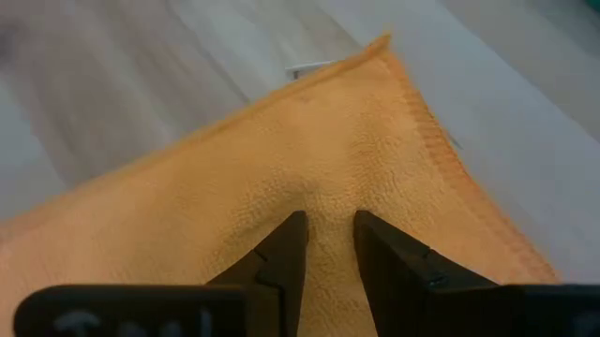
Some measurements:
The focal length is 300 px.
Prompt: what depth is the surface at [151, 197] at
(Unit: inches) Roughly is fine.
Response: about 4 in

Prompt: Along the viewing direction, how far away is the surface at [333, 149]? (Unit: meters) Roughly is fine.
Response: about 0.11 m

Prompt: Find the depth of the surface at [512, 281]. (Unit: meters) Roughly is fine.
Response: about 0.09 m

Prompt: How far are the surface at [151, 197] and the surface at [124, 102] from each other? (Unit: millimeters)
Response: about 35 mm

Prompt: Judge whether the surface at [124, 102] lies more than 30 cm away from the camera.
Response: no

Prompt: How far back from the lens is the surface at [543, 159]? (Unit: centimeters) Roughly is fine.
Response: about 10 cm

